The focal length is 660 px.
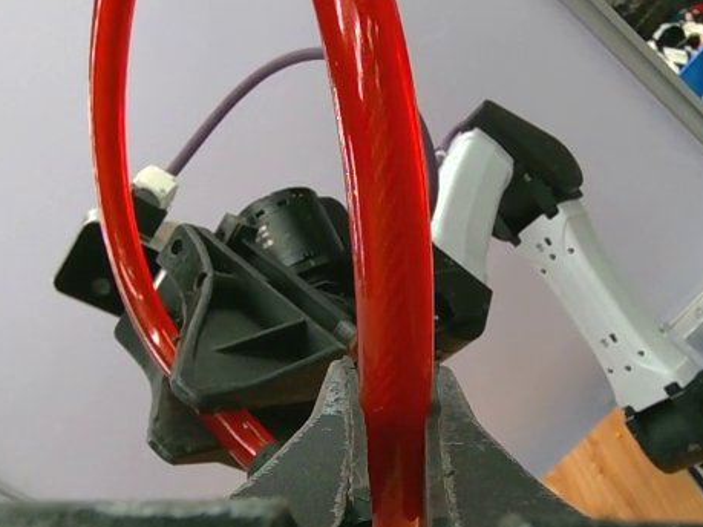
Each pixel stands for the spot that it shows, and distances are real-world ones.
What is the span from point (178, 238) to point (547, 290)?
0.650 metres

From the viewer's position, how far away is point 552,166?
58.1 cm

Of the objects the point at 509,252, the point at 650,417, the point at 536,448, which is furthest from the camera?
the point at 536,448

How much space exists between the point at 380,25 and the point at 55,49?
80.8cm

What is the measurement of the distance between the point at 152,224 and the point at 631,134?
0.647 m

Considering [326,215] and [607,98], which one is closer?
[326,215]

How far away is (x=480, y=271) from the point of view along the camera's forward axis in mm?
472

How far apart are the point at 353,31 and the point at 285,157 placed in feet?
2.427

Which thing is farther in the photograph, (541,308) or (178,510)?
(541,308)

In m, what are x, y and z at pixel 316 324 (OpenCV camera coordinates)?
(-0.014, 0.025, 0.274)

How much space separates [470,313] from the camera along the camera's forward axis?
39.4 centimetres

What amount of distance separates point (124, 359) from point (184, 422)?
755mm

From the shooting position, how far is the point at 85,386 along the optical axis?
93.1 centimetres

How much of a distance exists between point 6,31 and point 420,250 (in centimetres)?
84.5

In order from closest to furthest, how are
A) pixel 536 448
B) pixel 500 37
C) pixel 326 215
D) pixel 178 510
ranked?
pixel 178 510 → pixel 326 215 → pixel 500 37 → pixel 536 448

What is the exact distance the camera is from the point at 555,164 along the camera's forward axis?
1.917 feet

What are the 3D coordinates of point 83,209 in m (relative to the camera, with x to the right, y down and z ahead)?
(-0.330, -0.066, 0.855)

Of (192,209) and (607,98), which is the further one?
(192,209)

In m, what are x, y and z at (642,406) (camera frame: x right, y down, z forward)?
(0.255, 0.125, 0.553)

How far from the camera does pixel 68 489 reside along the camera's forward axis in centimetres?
98.4

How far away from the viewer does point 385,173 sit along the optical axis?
0.325 feet

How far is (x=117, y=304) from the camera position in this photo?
1.083 feet

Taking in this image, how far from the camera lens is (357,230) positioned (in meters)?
0.103
